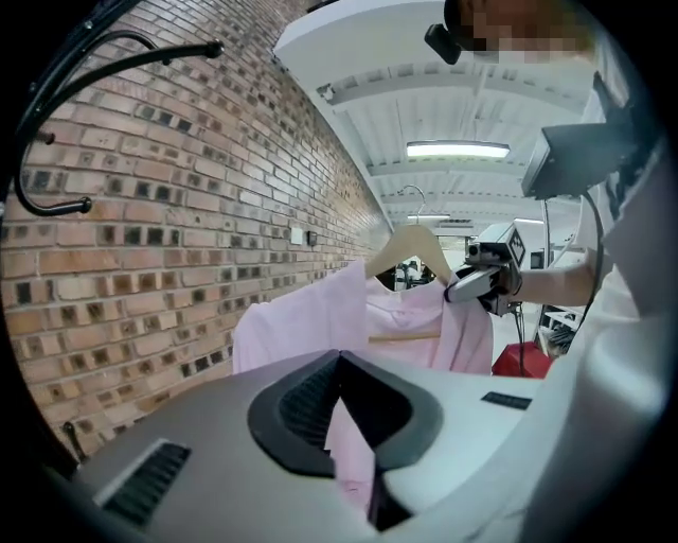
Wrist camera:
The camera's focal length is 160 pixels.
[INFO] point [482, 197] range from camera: 3.47 metres
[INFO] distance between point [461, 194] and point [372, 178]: 2.87 metres
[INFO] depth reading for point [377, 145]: 2.31 metres
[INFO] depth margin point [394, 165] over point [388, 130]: 0.89 metres
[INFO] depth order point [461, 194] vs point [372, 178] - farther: point [461, 194]
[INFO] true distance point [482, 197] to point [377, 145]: 3.67 metres
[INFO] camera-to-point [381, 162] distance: 2.85 metres
